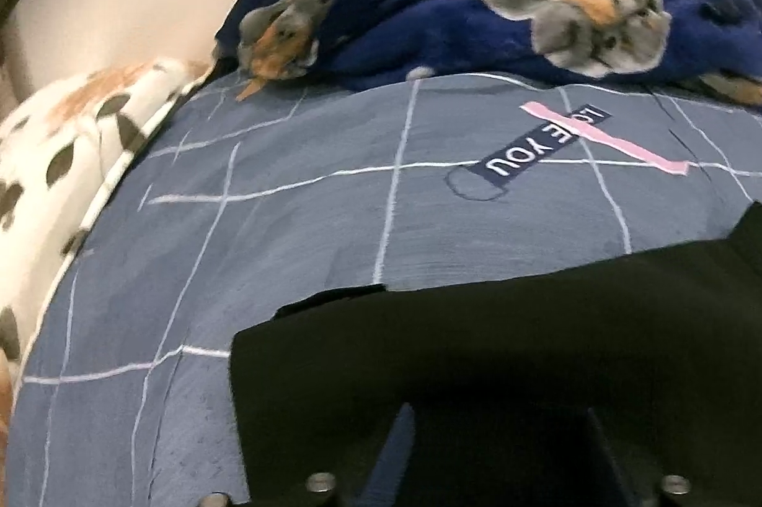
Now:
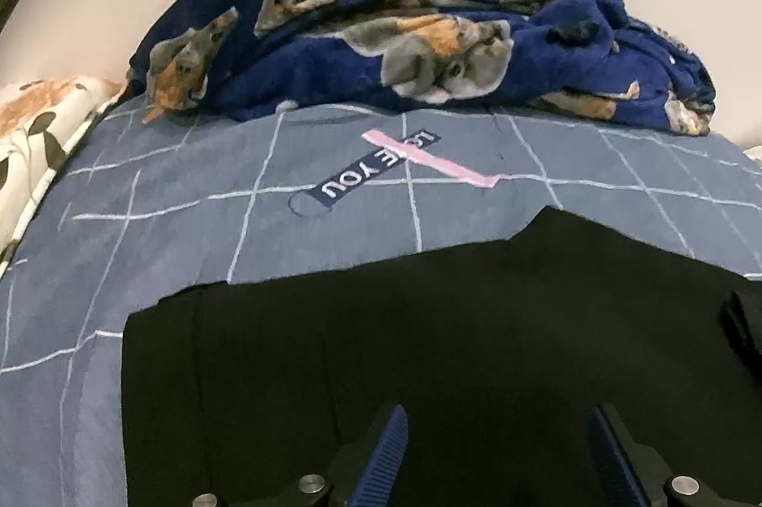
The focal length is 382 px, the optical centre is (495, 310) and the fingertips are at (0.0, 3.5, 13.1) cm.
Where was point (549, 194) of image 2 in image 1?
[738, 186]
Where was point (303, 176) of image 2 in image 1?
[459, 150]
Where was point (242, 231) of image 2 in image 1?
[388, 214]
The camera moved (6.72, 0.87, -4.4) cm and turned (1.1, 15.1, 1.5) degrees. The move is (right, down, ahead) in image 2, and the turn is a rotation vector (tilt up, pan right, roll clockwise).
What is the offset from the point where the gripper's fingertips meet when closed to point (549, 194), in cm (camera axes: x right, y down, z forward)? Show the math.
In image 1: (738, 186)
Lens distortion: too large to triangulate
Depth ≈ 32.1 cm
Right of the camera ≈ 4.7 cm
Down from the camera ≈ -10.2 cm
Offset = (right, down, depth) - fingertips = (4.7, -10.2, 32.1) - (0.0, 3.5, 13.1) = (4.7, -13.7, 19.0) cm
Between the fingers? no
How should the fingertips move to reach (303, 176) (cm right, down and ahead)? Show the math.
In image 1: (459, 150)
Lens distortion: too large to triangulate
Depth ≈ 26.3 cm
Right of the camera ≈ -15.3 cm
Down from the camera ≈ -10.7 cm
Offset = (right, down, depth) - fingertips = (-15.3, -10.7, 26.3) - (0.0, 3.5, 13.1) = (-15.3, -14.2, 13.2) cm
Between the fingers? no
